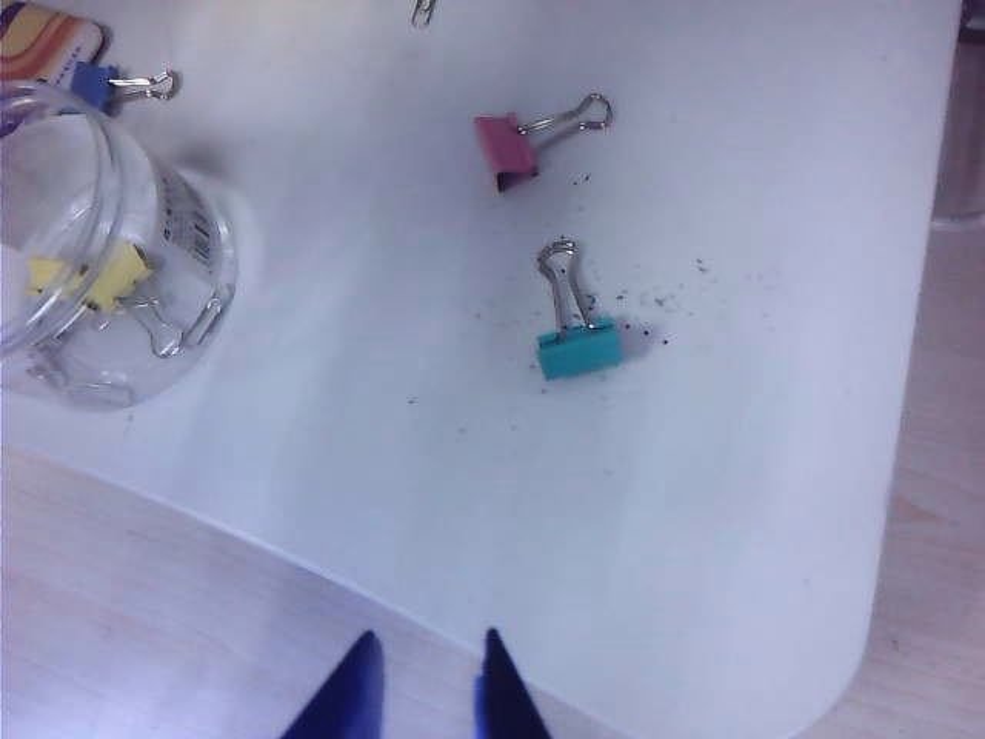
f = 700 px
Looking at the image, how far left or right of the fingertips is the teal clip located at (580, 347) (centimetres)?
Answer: Roughly 3.1cm to the right.
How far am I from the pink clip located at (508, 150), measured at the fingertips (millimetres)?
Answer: It measures 196mm.
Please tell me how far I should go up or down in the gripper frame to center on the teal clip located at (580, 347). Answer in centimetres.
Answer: You'd move 2.9cm down.
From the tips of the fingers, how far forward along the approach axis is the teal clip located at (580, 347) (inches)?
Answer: About 5.1in along the axis.
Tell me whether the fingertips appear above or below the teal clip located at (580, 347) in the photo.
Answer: The fingertips appear below the teal clip located at (580, 347) in the photo.
